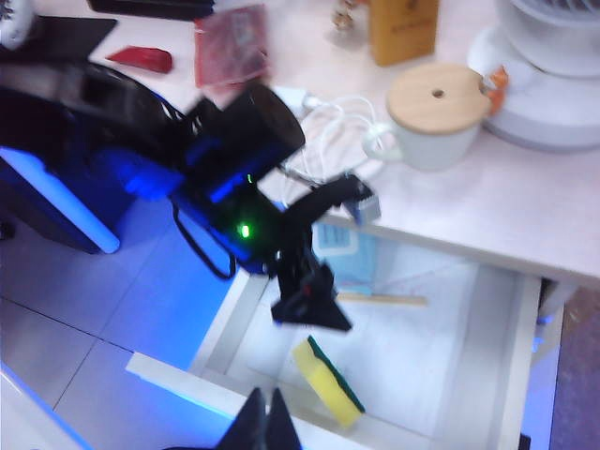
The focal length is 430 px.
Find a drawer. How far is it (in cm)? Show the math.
Pixel: (436, 370)
Opposite edges: (202, 344), (531, 344)
Apparent span = 531 - 202 = 329 px
Real span ≈ 38.0 cm
Depth = focal length × real span / apparent span = 430 × 38.0 / 329 = 49.7 cm
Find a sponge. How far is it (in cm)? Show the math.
Pixel: (315, 366)
Opposite edges: (299, 345), (355, 420)
Apparent span = √((355 - 299)² + (420 - 345)²) = 94 px
Real span ≈ 10.8 cm
Depth = focal length × real span / apparent span = 430 × 10.8 / 94 = 49.4 cm
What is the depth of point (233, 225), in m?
0.338
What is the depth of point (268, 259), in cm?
35.1
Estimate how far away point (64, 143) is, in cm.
26.5
